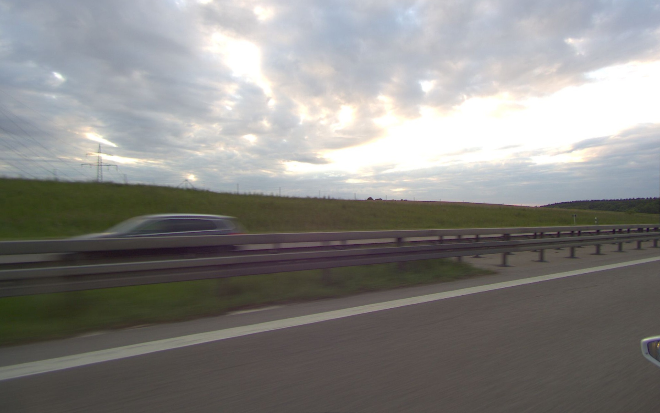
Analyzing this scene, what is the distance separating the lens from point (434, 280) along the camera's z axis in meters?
7.37

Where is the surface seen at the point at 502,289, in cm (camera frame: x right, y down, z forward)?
(326, 149, 650)

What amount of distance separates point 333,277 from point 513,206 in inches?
2406

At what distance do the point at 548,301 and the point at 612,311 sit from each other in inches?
33.4

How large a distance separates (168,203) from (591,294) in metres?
25.8

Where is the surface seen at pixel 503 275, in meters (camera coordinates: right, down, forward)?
(4.10, 1.53, 8.12)

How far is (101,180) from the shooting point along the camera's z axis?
94.3ft

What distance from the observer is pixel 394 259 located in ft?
23.5

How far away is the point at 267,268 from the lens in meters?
5.75

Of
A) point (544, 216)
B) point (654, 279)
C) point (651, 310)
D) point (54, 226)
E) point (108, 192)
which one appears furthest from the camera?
point (544, 216)

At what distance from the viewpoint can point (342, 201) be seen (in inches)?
1555

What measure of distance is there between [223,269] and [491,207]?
55.5 meters

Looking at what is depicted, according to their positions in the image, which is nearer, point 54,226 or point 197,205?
point 54,226

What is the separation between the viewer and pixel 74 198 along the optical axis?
2308 cm

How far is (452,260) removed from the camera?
29.9 ft

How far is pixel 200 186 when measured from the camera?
32973 millimetres

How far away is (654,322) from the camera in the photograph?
4.78m

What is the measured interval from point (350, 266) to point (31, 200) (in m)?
24.8

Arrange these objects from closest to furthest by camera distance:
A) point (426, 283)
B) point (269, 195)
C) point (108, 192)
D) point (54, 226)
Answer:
point (426, 283), point (54, 226), point (108, 192), point (269, 195)

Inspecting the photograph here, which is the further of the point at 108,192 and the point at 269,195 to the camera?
the point at 269,195

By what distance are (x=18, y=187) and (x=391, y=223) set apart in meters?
29.1

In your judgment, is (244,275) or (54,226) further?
(54,226)

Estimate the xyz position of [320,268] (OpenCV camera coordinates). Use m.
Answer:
(-0.23, 1.06, 6.23)
